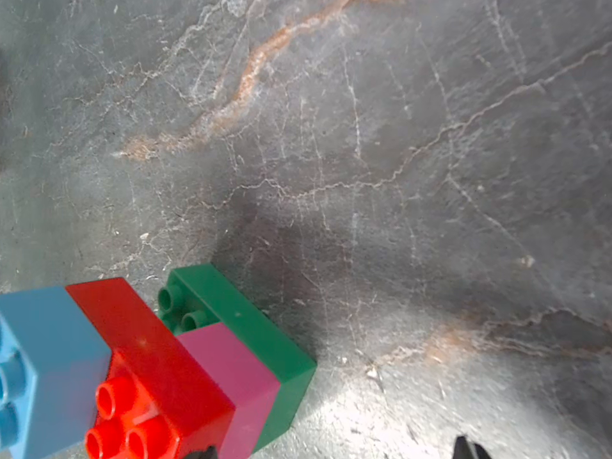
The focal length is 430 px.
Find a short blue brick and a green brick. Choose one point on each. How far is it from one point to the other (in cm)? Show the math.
Short blue brick: pixel (39, 348), depth ≈ 11.0 cm
Green brick: pixel (197, 300), depth ≈ 15.7 cm
Offset across the image ≈ 2.7 cm
Depth offset = 15.7 - 11.0 = 4.7 cm
Total distance = sqrt(offset across the image^2 + depth offset^2) = sqrt(2.7^2 + 4.7^2) = 5.4 cm
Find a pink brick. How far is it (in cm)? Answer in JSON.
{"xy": [231, 364], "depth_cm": 13.3}
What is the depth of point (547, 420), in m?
0.110
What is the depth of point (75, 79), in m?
0.235
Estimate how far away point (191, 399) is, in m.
0.116
